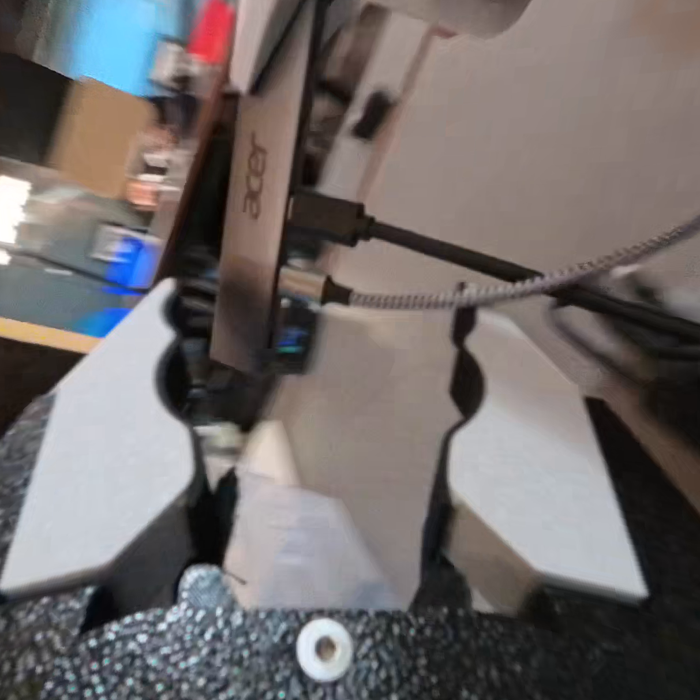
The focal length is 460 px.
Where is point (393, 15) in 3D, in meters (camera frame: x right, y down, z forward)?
(0.057, -0.446, 0.600)

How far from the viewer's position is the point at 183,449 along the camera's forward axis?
0.08 metres

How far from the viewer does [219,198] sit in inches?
69.08

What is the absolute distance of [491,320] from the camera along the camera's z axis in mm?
115

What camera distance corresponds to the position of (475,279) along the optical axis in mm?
317

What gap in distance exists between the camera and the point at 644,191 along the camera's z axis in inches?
8.95

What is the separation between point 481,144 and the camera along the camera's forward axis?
1.153 ft

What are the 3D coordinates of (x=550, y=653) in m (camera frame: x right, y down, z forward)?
(0.021, 0.032, 0.053)

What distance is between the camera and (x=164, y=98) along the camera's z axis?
205.3 cm

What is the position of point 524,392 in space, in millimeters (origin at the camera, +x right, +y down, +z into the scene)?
(33, 8, 93)

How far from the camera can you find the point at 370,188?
51.0cm

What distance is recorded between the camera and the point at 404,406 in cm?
34.3

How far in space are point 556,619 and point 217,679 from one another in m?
0.04
